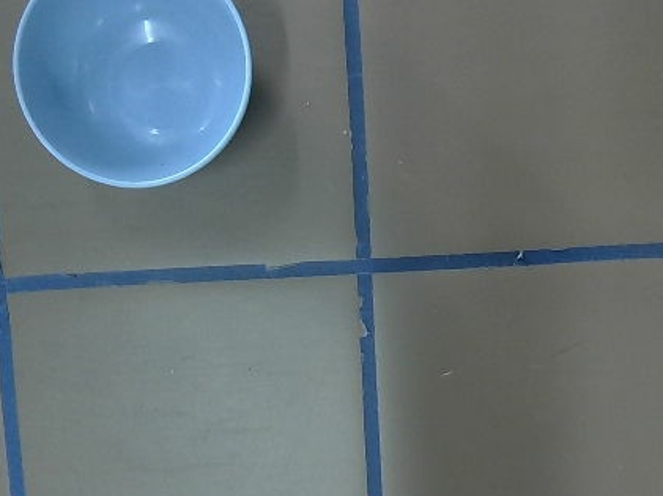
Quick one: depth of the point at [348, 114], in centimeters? I'd say 47.5 centimeters.
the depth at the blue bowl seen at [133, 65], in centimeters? The blue bowl seen at [133, 65] sits about 47.3 centimeters away.
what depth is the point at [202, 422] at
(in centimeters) I'd say 48.9 centimeters.
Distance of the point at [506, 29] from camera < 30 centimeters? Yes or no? No
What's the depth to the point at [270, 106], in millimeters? The camera is 479 millimeters from the point at [270, 106].
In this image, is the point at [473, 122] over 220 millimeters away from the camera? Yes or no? Yes
